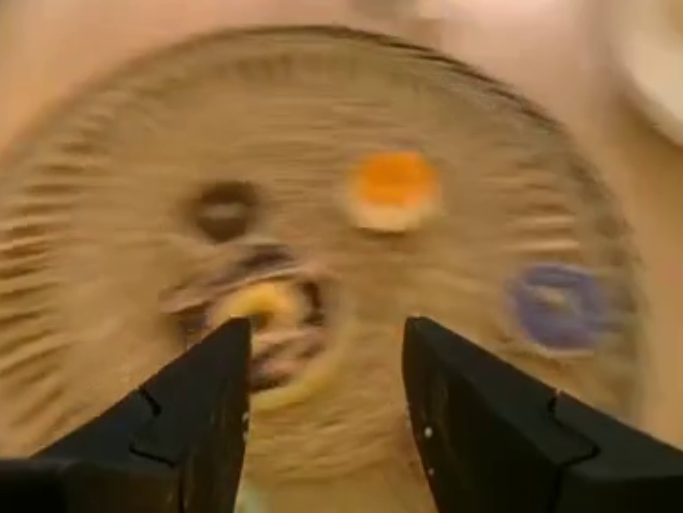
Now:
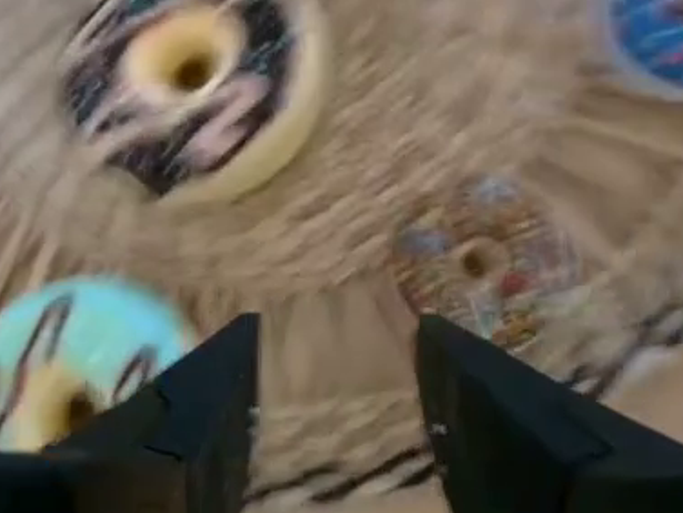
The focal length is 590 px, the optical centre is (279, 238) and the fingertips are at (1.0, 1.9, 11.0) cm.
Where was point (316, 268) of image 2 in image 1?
[339, 460]
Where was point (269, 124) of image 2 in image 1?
[316, 359]
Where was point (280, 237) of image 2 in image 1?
[313, 438]
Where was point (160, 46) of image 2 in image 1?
[243, 304]
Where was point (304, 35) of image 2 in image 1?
[341, 306]
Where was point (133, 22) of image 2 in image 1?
[219, 288]
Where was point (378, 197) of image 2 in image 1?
[381, 411]
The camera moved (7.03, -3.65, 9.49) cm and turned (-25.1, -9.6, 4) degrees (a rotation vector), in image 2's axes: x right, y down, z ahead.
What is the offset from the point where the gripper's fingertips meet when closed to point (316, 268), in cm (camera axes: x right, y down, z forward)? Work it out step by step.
In image 1: (339, 460)
Lens distortion: small
Without the rotation = (339, 460) rotated by (25.1, 9.6, -4) degrees = (442, 186)
Parallax in x = 442 - 316 = 126 px
Pixels from centre = 442 - 279 = 163 px
Depth = (focal length * move right - pixels from centre * move ahead) / parallax = (590 * 7.03 - 163 * 9.49) / 126 = (4147.7 - 1546.87) / 126 = 2600.83 / 126 = 20.6 cm
Right of the camera = (x - centre x) * depth / focal length = (316 - 279) * 20.6 / 590 = 1.3 cm
Down from the camera = (y - centre y) * depth / focal length = (268 - 238) * 20.6 / 590 = 1.0 cm
Offset = (right, down, depth) - fingertips = (1.3, 1.0, 20.6) - (1.0, 1.9, 11.0) = (0.3, -0.9, 9.6) cm
Between the fingers? no
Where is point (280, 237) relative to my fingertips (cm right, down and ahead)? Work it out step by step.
In image 1: (313, 438)
Lens distortion: small
Without the rotation = (313, 438) rotated by (25.1, 9.6, -4) degrees = (416, 167)
Parallax in x = 416 - 280 = 136 px
Pixels from centre = 416 - 279 = 137 px
Depth = (focal length * move right - pixels from centre * move ahead) / parallax = (590 * 7.03 - 137 * 9.49) / 136 = (4147.7 - 1300.13) / 136 = 2847.57 / 136 = 20.9 cm
Right of the camera = (x - centre x) * depth / focal length = (280 - 279) * 20.9 / 590 = 0.0 cm
Down from the camera = (y - centre y) * depth / focal length = (237 - 238) * 20.9 / 590 = 0.0 cm
Offset = (right, down, depth) - fingertips = (0.0, 0.0, 20.9) - (1.0, 1.9, 11.0) = (-1.0, -1.9, 9.9) cm
Between the fingers? no
